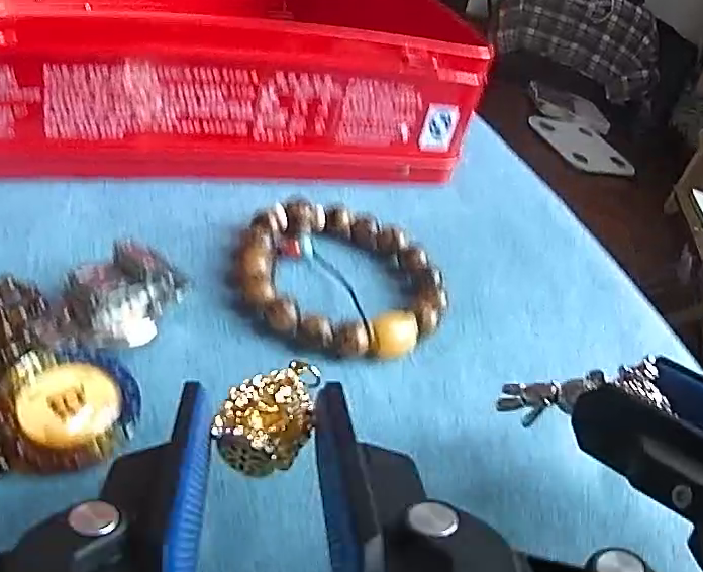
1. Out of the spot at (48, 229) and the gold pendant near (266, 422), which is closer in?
gold pendant near (266, 422)
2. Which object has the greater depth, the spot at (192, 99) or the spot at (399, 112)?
spot at (399, 112)
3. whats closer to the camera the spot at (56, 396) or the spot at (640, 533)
spot at (56, 396)
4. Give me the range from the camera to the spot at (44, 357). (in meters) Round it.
0.15
